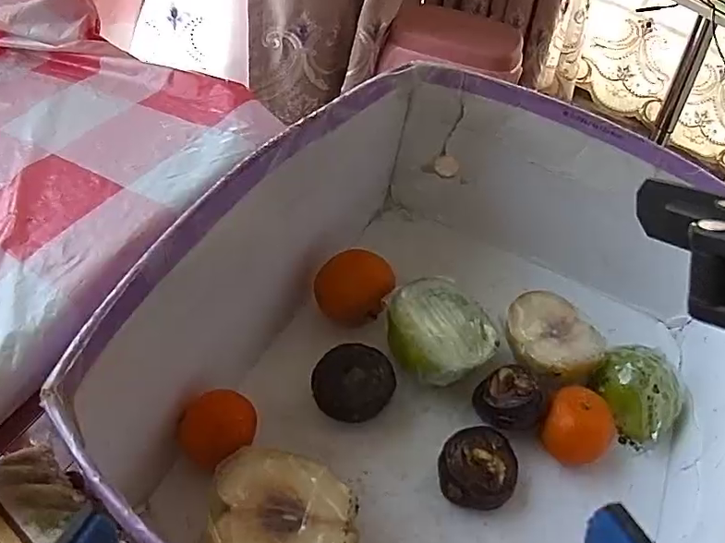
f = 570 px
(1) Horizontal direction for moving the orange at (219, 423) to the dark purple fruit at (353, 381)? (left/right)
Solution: right
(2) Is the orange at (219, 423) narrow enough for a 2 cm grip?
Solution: no
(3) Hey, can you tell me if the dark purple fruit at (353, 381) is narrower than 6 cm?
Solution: yes
